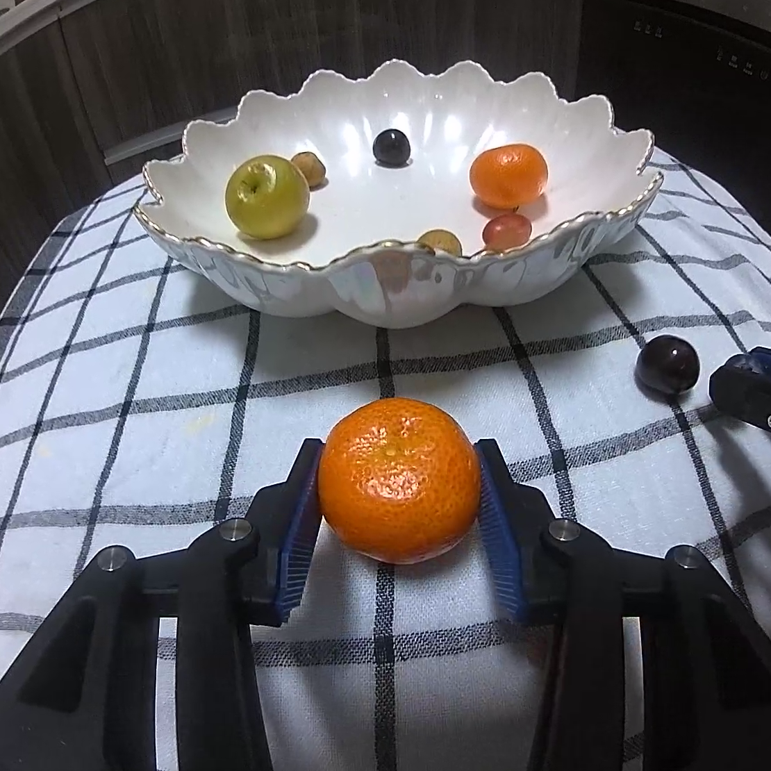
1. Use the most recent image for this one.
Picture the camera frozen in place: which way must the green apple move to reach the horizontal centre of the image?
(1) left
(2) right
2
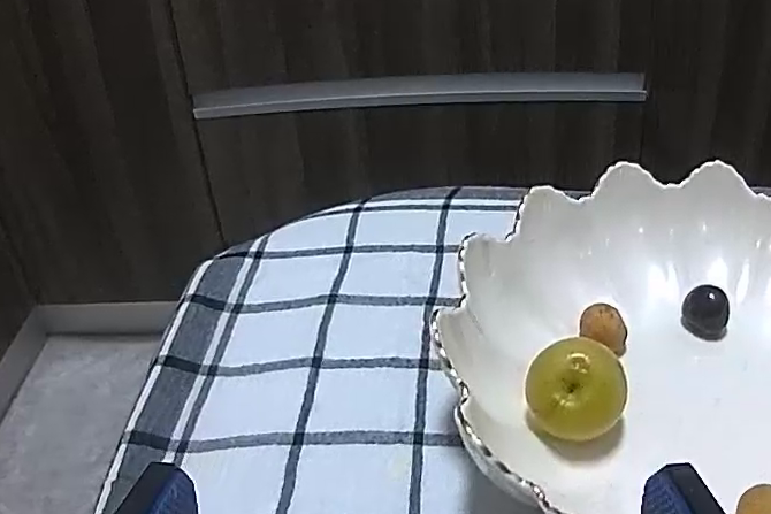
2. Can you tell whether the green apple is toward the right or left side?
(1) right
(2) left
1
